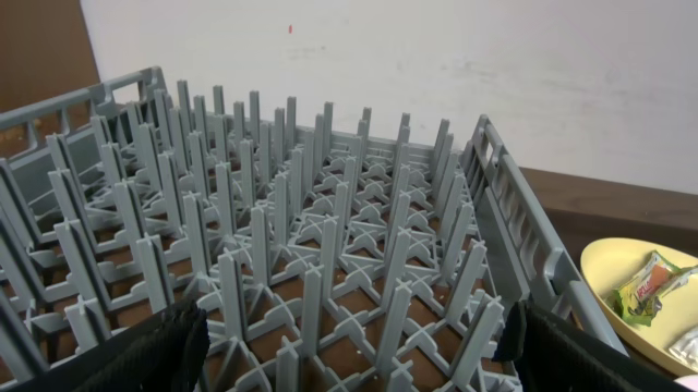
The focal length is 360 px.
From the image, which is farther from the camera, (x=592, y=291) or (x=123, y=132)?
(x=123, y=132)

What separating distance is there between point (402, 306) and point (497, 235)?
0.181m

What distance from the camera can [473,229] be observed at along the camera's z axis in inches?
15.65

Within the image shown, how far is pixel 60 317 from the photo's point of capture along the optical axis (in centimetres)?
24.9

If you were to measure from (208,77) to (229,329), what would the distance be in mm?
489

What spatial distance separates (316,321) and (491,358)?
13.2cm

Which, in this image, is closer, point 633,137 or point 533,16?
point 533,16

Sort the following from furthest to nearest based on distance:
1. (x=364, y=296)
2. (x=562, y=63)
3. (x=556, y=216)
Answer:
(x=562, y=63)
(x=556, y=216)
(x=364, y=296)

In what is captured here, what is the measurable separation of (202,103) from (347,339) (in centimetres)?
36.6

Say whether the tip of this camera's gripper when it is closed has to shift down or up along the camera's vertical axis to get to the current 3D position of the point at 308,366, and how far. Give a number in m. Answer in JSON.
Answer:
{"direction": "down", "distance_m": 0.083}

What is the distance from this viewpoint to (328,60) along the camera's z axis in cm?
56.0

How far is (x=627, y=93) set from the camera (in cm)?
52.5

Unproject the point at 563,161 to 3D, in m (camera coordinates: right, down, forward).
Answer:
(0.355, -0.059, 0.590)

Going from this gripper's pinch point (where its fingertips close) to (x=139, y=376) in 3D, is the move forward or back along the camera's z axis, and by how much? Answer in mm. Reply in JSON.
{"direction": "back", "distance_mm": 27}

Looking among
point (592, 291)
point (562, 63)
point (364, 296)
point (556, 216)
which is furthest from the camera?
point (562, 63)

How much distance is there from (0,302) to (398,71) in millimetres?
517

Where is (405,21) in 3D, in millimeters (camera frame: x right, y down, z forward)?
(79, -259, 520)

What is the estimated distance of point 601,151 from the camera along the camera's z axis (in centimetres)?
57.3

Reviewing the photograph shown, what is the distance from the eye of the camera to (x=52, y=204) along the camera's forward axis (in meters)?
0.366

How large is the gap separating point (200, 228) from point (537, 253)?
0.258 m

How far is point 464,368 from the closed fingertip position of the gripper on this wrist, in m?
0.174

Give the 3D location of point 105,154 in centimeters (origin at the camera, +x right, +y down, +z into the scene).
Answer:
(-26.2, -4.5, 37.3)

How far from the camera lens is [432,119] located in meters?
0.584

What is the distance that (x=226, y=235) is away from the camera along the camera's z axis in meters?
0.343

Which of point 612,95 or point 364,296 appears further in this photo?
point 612,95

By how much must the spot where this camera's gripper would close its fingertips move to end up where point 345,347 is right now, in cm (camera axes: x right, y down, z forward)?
(-0.4, 7.7, 16.3)

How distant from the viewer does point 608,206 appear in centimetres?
51.6
